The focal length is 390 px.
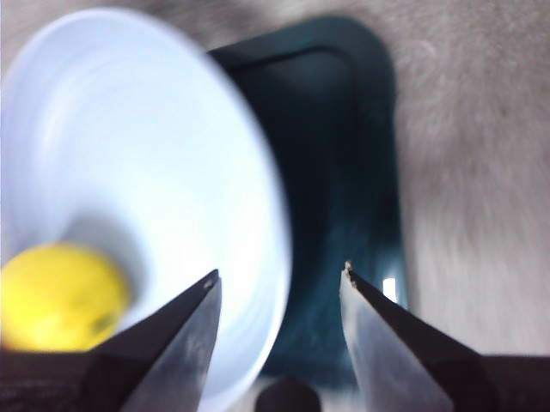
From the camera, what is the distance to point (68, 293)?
195mm

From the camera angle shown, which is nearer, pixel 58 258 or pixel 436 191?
pixel 436 191

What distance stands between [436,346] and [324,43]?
0.12 metres

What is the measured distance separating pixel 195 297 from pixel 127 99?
5.29 inches

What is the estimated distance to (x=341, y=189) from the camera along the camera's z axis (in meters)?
0.16

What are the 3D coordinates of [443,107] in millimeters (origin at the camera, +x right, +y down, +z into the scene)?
(60, -36, 144)

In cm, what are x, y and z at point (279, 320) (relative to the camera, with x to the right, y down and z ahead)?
(-0.1, 4.6, 15.4)

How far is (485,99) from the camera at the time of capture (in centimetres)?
13.7

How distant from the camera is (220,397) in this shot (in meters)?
0.18

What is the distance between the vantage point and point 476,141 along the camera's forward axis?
14.1cm

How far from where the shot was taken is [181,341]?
0.295ft

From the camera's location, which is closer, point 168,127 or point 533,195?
point 533,195

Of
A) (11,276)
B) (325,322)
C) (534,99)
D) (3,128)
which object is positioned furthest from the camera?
(3,128)

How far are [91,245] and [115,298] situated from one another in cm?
4.9

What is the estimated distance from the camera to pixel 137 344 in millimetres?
82

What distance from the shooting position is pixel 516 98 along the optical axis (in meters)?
0.13

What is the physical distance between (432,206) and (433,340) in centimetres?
7.7

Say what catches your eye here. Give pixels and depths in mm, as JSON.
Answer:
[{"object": "plate", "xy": [146, 172], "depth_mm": 207}, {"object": "lemon", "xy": [59, 296], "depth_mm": 193}]
